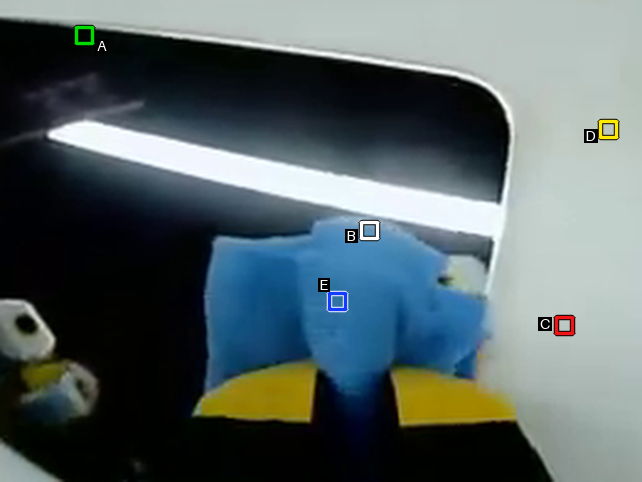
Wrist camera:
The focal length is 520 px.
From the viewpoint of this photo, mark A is 17 cm away.
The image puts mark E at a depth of 11 cm.
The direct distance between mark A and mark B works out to 13 cm.
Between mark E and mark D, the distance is 9 cm.
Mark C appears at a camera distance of 13 cm.
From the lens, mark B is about 12 cm away.
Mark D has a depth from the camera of 13 cm.
